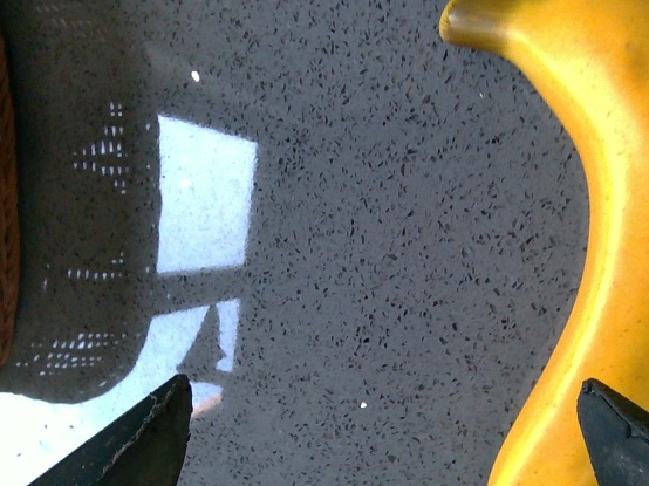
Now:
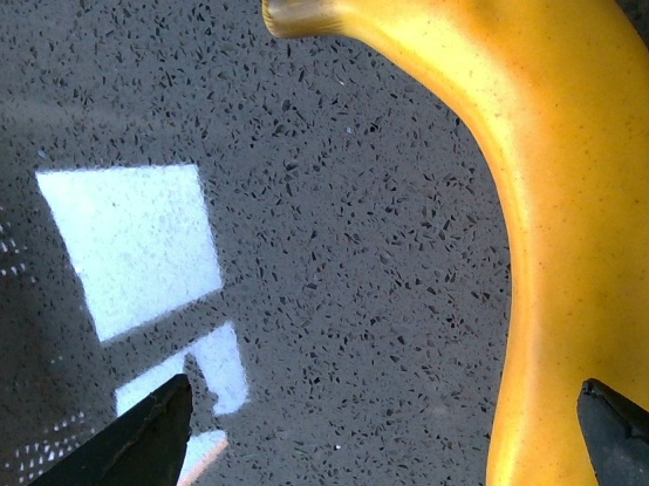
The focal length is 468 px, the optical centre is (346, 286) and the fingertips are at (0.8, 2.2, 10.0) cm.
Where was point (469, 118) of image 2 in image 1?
[590, 150]
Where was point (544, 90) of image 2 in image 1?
out of view
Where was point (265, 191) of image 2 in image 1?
[381, 164]
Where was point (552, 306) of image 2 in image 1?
[612, 320]
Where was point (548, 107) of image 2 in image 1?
out of view
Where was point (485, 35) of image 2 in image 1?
[632, 87]
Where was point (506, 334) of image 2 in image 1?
[551, 347]
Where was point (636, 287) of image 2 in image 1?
out of view
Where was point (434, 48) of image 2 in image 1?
[583, 86]
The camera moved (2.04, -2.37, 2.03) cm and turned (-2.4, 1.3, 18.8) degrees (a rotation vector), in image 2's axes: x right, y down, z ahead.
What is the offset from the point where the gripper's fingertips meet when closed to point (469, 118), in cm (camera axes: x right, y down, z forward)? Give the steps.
Match in image 1: (590, 150)
Lens distortion: small
Without the rotation = (590, 150) rotated by (2.4, -1.3, -18.8) degrees = (521, 60)
Disparity in y = 60 - 118 = -58 px
Pixels from centre = 60 - 286 = -226 px
Depth = (focal length × move down - pixels from centre × move ahead) / disparity = (468 × (-2.37) - (-226) × 2.03) / (-58) = (-1109.16 - (-458.78)) / (-58) = -650.38 / (-58) = 11.2 cm
Right of the camera = (x - centre x) × depth / focal length = (469 - 346) × 11.2 / 468 = 2.9 cm
Down from the camera = (y - centre y) × depth / focal length = (118 - 286) × 11.2 / 468 = -4.0 cm
Offset = (right, down, depth) - fingertips = (2.9, -4.0, 11.2) - (0.8, 2.2, 10.0) = (2.1, -6.2, 1.2) cm
Would the fingertips close on that exact spot? no
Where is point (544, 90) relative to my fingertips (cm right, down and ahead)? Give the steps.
Match in image 1: out of view, so can't triangulate
Estimated depth ≈ 9.6 cm
Right of the camera = (x - centre x) × depth / focal length = (544 - 346) × 9.6 / 468 = 4.1 cm
Down from the camera = (y - centre y) × depth / focal length = (90 - 286) × 9.6 / 468 = -4.0 cm
Offset = (right, down, depth) - fingertips = (4.1, -4.0, 9.6) - (0.8, 2.2, 10.0) = (3.3, -6.2, -0.4) cm
Would the fingertips close on that exact spot? no
